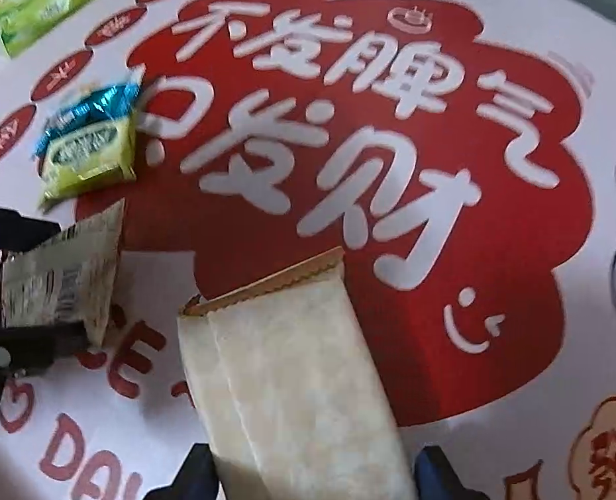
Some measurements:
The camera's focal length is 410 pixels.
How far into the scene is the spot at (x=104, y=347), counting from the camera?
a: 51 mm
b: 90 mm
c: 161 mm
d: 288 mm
c
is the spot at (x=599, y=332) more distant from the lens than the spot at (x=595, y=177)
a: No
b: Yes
a
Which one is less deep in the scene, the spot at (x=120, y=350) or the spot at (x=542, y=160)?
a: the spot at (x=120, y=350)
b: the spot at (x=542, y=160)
a
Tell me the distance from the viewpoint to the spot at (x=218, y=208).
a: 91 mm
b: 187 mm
b
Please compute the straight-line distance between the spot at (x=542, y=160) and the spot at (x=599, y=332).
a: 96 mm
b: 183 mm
a
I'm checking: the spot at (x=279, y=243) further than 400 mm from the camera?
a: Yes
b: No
b
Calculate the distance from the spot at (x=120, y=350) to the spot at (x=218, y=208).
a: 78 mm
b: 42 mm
a
